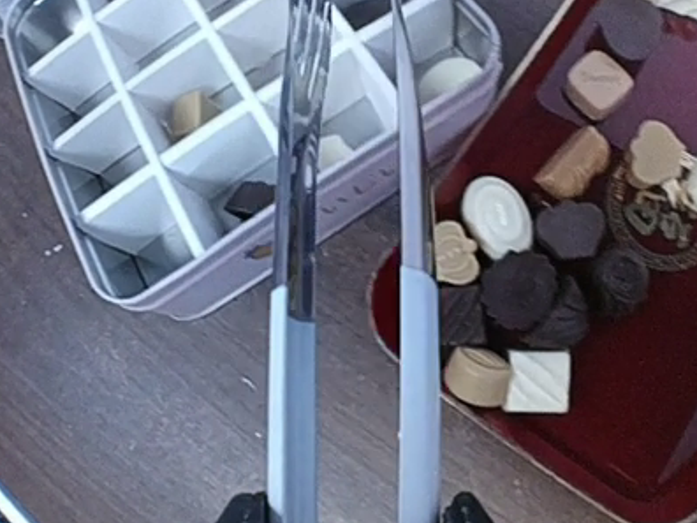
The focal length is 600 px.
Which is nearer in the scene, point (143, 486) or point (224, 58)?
point (224, 58)

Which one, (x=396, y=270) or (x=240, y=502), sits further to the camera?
(x=396, y=270)

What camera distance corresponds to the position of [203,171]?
0.234m

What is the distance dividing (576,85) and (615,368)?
0.121m

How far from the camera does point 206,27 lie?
0.230m

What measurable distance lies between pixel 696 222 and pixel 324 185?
160 mm

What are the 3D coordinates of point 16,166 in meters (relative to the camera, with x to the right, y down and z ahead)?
(-0.188, -0.050, 0.299)

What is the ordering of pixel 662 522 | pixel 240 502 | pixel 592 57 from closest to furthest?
pixel 240 502
pixel 662 522
pixel 592 57

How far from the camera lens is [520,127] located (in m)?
0.249

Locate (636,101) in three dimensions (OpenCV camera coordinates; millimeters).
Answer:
(131, -70, 242)

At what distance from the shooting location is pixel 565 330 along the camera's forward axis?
0.688 ft

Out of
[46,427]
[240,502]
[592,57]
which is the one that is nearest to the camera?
[240,502]

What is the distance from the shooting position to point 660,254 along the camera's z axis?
0.229 metres

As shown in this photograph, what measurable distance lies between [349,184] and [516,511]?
14.9cm

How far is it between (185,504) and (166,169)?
14.9 cm

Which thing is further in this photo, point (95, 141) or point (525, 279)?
point (95, 141)

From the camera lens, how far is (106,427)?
0.263 meters

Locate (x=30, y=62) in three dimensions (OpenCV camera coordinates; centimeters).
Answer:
(-15.9, -9.6, 25.6)

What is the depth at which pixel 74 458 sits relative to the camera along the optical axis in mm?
263

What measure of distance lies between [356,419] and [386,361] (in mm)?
27

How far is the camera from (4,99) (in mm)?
310

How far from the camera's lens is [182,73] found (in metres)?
0.238

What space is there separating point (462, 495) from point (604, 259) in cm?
15.6
